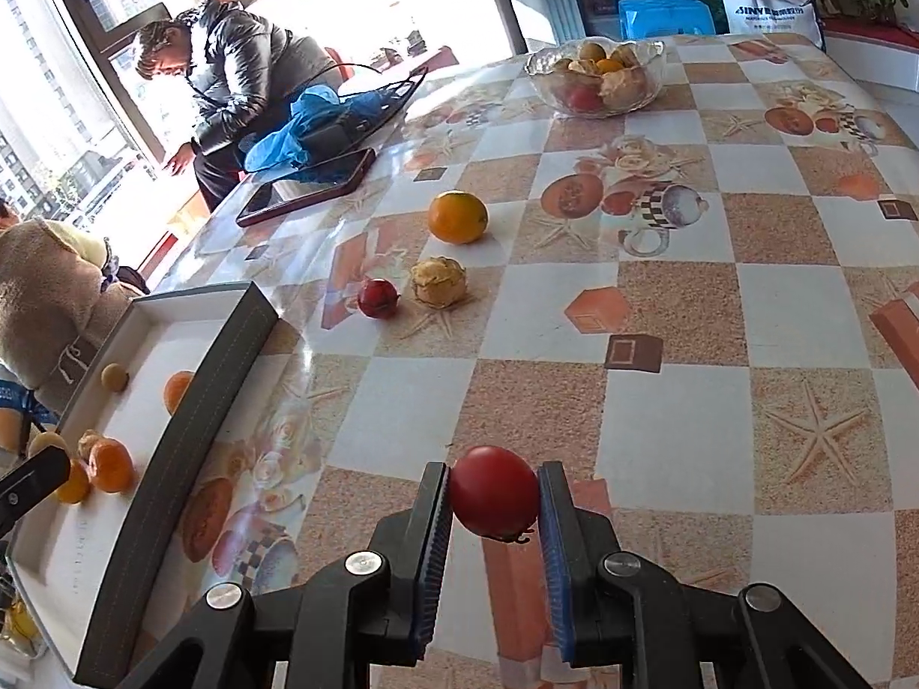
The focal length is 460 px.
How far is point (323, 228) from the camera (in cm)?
36.3
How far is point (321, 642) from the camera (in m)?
0.05
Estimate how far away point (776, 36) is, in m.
0.39
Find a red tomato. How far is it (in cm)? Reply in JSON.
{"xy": [493, 492], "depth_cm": 10.6}
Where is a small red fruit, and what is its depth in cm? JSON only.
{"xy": [378, 298], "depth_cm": 25.1}
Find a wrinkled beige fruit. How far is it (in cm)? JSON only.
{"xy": [441, 282], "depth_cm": 23.9}
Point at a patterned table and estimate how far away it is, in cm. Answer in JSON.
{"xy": [677, 400], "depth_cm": 18.0}
